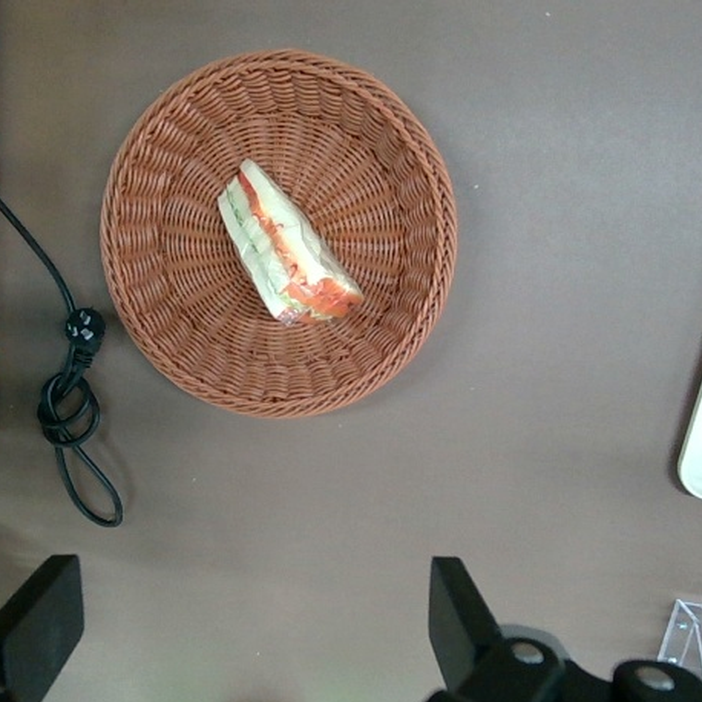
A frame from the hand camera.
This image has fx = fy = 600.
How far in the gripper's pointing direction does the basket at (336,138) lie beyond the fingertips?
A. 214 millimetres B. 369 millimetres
B. 369 millimetres

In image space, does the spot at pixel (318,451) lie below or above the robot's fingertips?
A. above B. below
A. above

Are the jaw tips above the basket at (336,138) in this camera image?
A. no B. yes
A. no

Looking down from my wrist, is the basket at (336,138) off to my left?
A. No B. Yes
A. No

